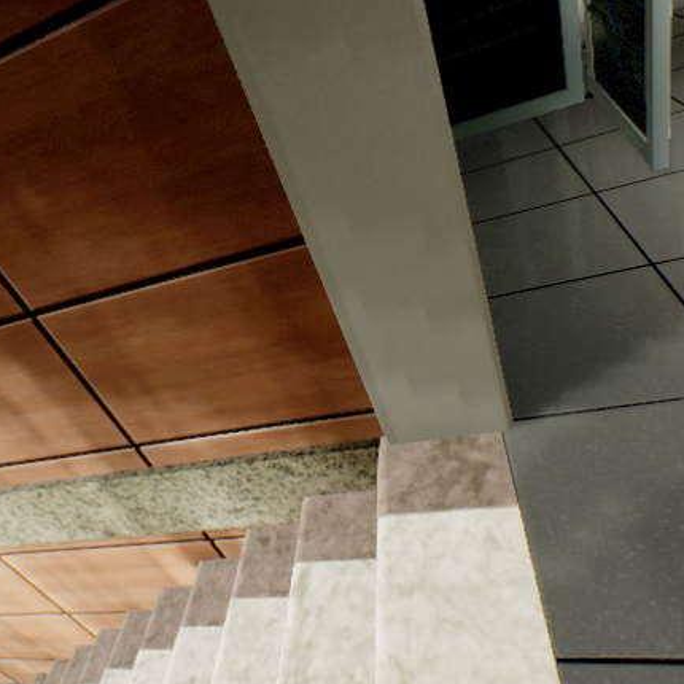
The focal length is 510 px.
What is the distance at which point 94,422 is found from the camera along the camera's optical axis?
1420mm

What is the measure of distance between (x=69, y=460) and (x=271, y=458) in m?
0.68

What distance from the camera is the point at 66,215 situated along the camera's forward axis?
992mm

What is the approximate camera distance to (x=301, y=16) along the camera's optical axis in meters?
0.72

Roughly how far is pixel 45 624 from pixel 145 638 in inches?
36.4

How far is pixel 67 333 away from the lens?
1205 millimetres

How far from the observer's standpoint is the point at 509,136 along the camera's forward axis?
257 centimetres

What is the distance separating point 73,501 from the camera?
1.65 meters

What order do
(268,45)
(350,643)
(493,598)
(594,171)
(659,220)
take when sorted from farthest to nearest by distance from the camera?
1. (594,171)
2. (659,220)
3. (350,643)
4. (493,598)
5. (268,45)

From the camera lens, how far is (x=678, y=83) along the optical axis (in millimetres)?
2409

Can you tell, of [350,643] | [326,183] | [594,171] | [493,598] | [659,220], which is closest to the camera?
[326,183]

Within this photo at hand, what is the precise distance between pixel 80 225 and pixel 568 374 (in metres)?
1.20

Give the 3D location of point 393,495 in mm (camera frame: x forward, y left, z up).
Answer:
(1219, -110, -346)

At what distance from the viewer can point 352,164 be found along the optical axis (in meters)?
0.87

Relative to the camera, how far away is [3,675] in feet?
9.88

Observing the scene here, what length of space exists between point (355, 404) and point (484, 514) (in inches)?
14.5

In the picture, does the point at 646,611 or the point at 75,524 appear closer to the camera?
the point at 646,611

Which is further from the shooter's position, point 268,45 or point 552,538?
point 552,538

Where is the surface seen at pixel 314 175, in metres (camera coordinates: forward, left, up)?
(0.88, 0.05, 0.30)

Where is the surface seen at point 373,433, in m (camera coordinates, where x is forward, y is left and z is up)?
(1.35, -0.07, -0.23)

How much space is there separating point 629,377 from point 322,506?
839 millimetres

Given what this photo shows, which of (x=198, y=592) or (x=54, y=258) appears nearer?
(x=54, y=258)

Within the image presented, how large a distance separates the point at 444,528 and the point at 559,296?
2.63ft
